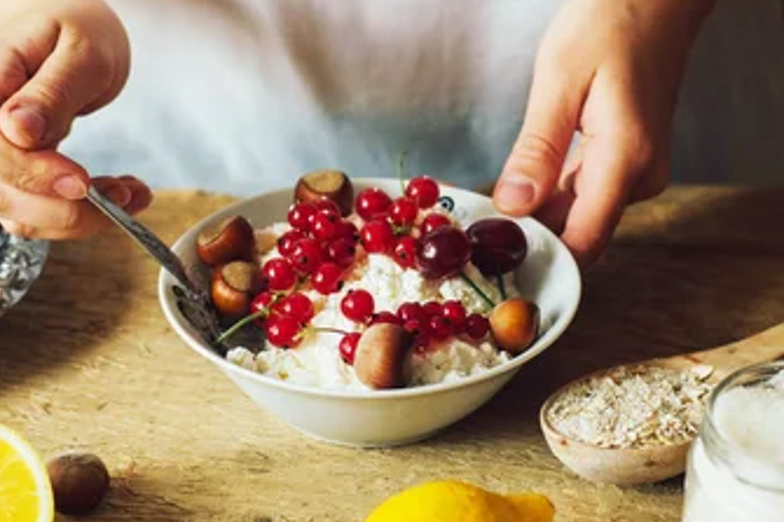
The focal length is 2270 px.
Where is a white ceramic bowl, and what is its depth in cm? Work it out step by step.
Position in the image: (399, 403)
Edges: (197, 352), (572, 314)
Span in the image = sqrt((572 - 197)**2 + (352 - 314)**2) = 377 px
Physical span ~ 14.7 cm
Depth = focal length * physical span / span in the image = 2270 * 14.7 / 377 = 88.5 cm
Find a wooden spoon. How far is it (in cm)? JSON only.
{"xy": [682, 363], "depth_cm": 91.9}
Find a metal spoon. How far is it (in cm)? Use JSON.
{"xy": [139, 235], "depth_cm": 92.0}
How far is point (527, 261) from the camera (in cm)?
97.5
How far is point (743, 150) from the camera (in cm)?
122.3
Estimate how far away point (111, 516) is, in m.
0.883
